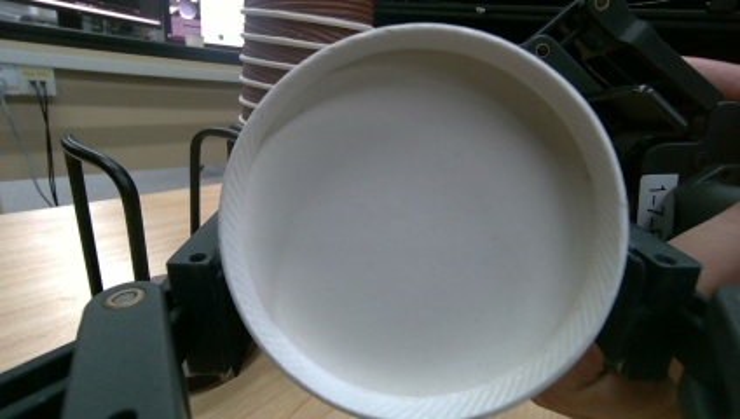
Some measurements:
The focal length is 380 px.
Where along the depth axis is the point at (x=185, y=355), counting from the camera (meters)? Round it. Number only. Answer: 0.07
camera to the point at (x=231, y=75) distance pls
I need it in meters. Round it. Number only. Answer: 1.50
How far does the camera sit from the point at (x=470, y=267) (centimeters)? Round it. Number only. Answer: 8
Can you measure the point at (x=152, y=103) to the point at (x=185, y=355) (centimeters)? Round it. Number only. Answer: 152
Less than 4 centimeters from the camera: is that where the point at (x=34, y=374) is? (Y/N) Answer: N.
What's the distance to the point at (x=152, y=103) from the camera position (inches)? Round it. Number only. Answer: 53
